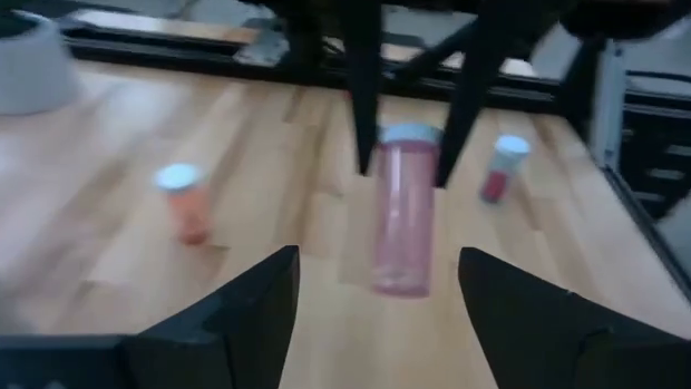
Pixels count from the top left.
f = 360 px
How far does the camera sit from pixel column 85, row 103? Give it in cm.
From the lens, pixel column 85, row 103 is about 41.3 cm away.

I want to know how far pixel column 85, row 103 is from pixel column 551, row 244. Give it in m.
The distance separating pixel column 85, row 103 and pixel column 551, row 244 is roughly 0.509 m.

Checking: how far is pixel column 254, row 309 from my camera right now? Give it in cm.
Pixel column 254, row 309 sits 6.9 cm from the camera.

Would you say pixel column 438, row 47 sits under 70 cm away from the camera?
yes

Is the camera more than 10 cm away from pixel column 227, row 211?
yes

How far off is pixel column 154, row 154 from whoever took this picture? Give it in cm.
Along the camera's viewing axis, pixel column 154, row 154 is 35.6 cm out.

